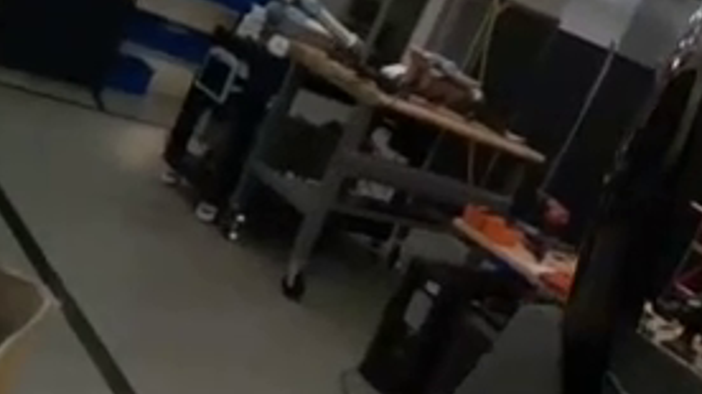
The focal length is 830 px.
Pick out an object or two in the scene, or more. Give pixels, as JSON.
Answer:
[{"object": "thin metal spoon", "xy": [662, 176]}]

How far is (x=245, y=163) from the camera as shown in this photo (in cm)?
451.9

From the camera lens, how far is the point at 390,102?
13.362 ft

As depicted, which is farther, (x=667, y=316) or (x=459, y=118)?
(x=459, y=118)

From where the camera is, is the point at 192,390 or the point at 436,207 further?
the point at 436,207

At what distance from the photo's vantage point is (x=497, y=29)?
17.229 ft

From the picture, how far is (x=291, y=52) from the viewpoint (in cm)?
431.8

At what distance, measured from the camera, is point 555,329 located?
0.095 meters

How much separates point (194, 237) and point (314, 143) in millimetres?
767

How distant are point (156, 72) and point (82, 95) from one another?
1.592 ft

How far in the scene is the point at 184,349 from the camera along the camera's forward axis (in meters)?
3.202

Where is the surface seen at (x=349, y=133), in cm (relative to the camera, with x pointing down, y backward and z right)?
(-30.9, -410.5, 0.7)

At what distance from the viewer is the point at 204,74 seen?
476.8 cm

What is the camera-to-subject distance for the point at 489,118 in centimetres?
512.5

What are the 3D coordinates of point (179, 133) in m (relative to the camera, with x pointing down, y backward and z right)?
(-0.360, -4.939, -0.950)

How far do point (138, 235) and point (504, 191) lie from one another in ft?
6.879

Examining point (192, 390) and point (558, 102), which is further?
point (558, 102)

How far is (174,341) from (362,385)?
0.818 m
